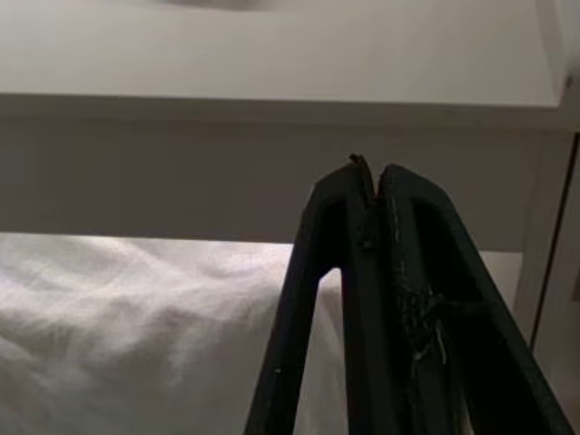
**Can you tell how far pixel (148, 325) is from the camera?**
756 millimetres

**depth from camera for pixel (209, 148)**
465 millimetres

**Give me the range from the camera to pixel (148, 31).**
495 millimetres

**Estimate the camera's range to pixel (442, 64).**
458 millimetres

